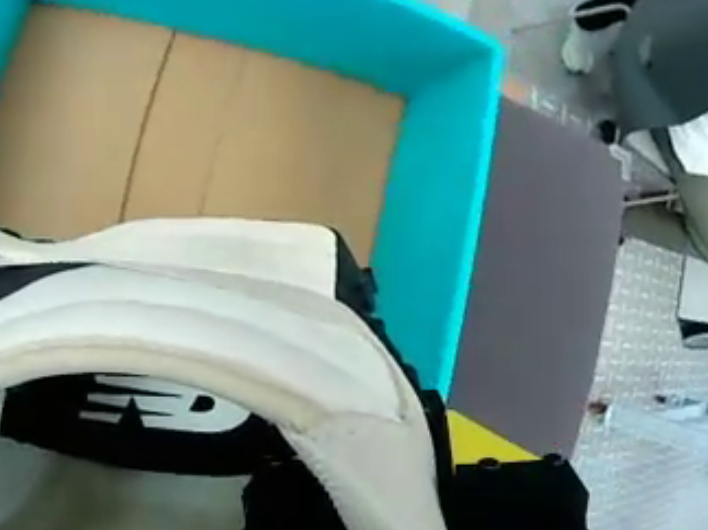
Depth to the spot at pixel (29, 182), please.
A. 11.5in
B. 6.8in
A. 11.5in
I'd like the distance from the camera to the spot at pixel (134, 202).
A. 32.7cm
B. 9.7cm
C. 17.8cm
A. 32.7cm
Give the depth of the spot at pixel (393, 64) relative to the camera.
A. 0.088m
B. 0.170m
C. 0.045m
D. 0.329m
D. 0.329m
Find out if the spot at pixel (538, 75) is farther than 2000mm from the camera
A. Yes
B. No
B. No
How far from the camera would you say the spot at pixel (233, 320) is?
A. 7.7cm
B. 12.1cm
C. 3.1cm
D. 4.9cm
A. 7.7cm
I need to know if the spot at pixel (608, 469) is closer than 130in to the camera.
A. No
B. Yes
B. Yes
